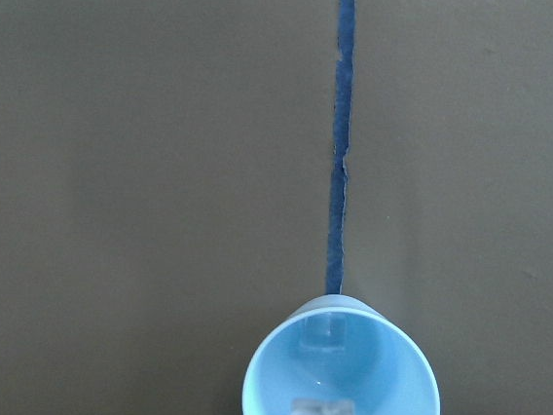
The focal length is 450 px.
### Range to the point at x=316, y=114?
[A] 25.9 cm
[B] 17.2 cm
[A]

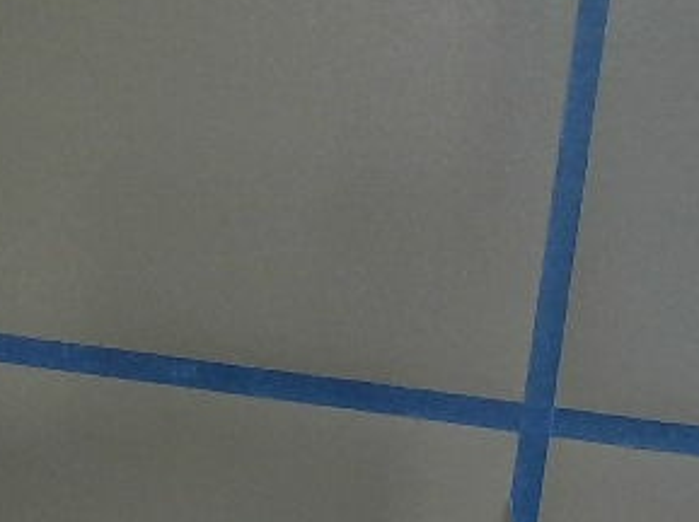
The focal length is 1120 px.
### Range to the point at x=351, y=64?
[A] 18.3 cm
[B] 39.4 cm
[B]

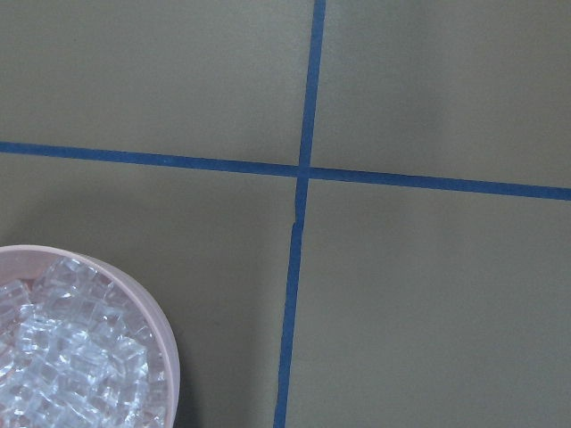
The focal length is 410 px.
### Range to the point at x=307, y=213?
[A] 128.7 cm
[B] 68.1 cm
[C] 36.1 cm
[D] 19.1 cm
[C]

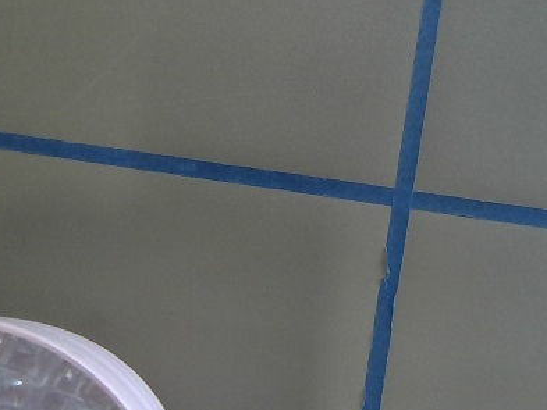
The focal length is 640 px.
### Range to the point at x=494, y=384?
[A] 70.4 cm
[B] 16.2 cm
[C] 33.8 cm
[C]

